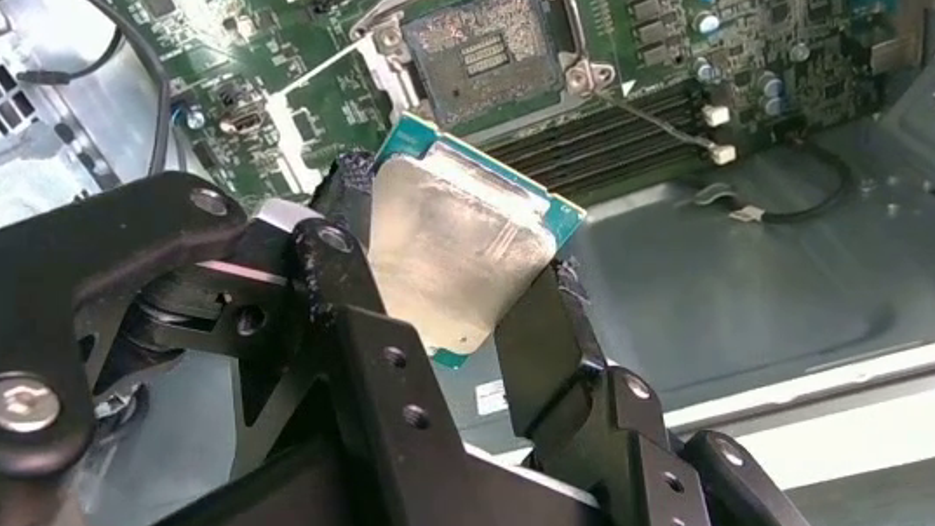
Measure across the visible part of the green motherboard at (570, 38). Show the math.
Actual span: about 30.9 cm
Opposite edges: (152, 38), (890, 38)
Apparent span = 890 - 152 = 738 px
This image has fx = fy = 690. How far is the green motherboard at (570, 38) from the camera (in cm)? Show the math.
Depth = focal length * actual span / apparent span = 690 * 30.9 / 738 = 28.9 cm
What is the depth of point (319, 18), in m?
0.294
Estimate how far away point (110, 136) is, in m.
0.343
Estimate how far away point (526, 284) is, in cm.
15.2
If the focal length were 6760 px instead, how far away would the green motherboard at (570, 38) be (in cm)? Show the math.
Depth = focal length * actual span / apparent span = 6760 * 30.9 / 738 = 283.0 cm
